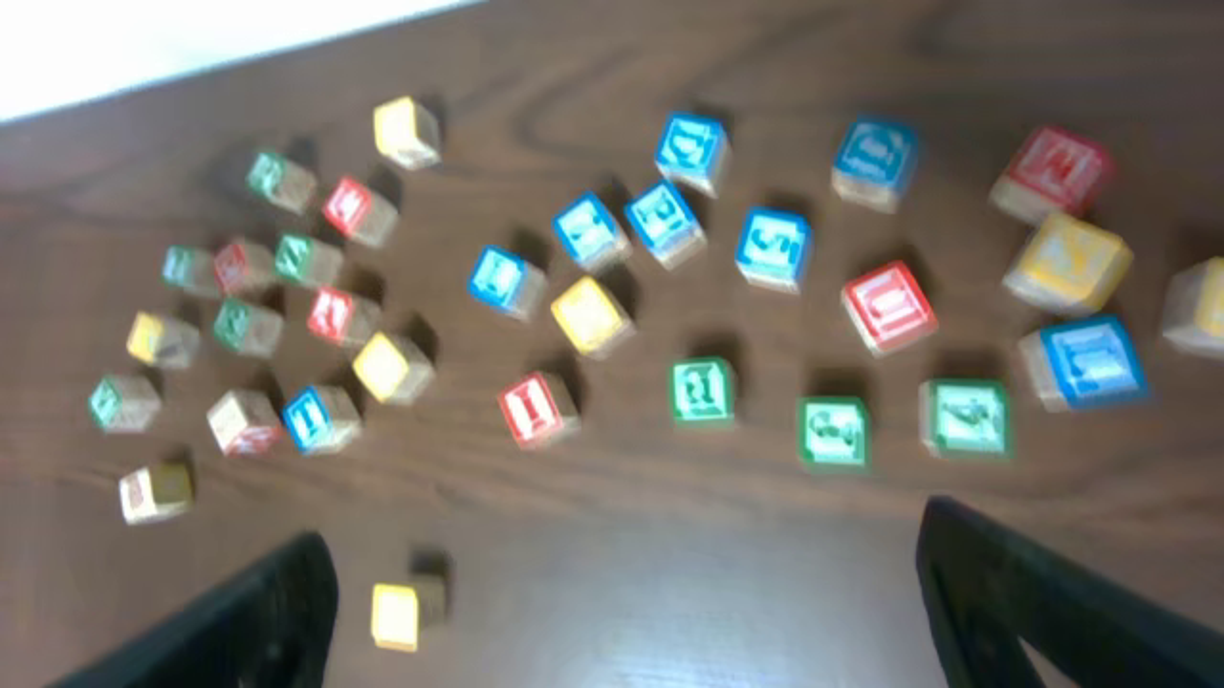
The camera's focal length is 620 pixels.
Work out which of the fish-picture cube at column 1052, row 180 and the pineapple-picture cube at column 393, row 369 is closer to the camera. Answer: The fish-picture cube
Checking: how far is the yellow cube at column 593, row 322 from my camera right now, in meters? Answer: 0.343 meters
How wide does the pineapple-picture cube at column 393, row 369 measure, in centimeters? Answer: 4.5 centimeters
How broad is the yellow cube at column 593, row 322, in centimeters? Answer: 4.0 centimeters
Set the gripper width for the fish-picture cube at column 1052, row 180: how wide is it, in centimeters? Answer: 3.7 centimeters
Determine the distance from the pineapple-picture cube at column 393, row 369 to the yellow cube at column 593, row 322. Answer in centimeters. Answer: 13.4 centimeters
